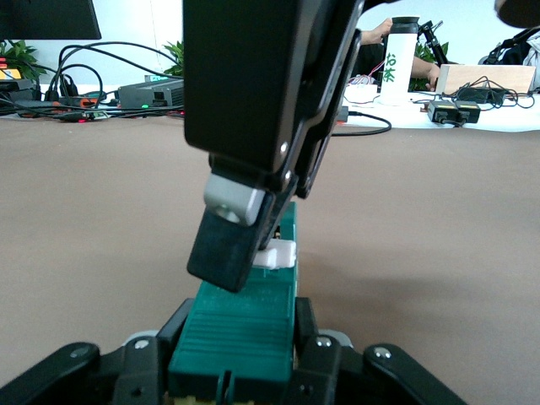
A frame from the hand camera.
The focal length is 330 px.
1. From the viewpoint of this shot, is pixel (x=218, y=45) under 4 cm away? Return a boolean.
false
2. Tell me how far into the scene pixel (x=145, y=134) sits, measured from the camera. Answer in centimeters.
53.2 cm from the camera.
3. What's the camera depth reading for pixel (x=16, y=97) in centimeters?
Close to 75.9 cm.
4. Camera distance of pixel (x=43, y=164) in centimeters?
About 39.8 cm.
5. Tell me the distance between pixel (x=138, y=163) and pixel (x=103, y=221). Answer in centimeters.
My estimate is 15.2 cm.
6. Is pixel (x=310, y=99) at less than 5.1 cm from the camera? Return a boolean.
false
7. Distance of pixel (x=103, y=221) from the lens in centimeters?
It's about 26.9 cm away.
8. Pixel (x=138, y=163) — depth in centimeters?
It's roughly 40.4 cm from the lens.
